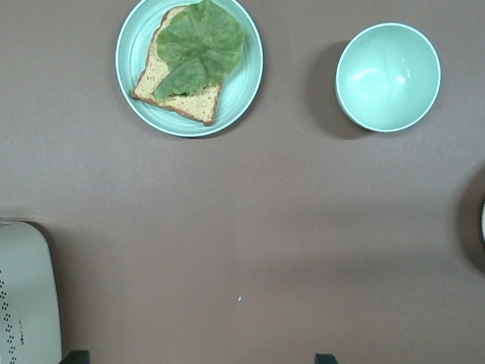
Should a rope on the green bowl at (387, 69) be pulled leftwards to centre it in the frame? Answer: yes
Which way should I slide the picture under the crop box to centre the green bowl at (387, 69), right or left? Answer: left
